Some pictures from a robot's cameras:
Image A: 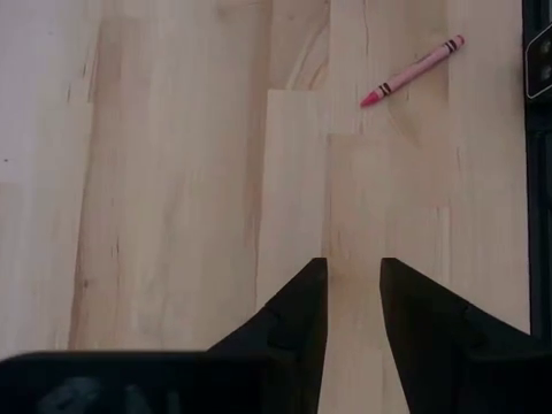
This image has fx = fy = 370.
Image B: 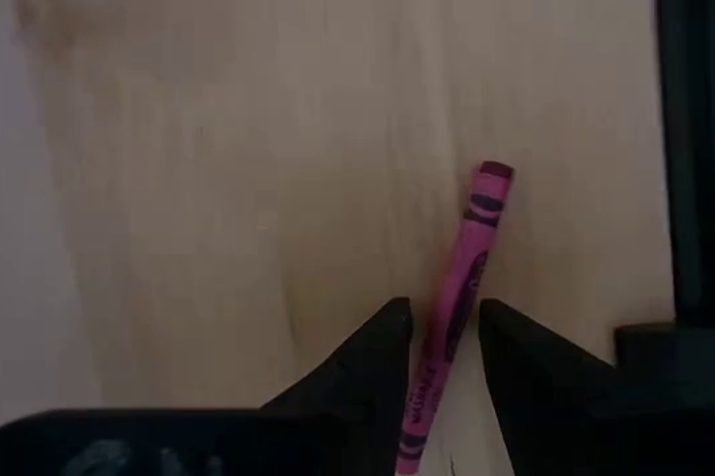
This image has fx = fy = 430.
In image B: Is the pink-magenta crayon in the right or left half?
right
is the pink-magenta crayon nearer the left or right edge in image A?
right
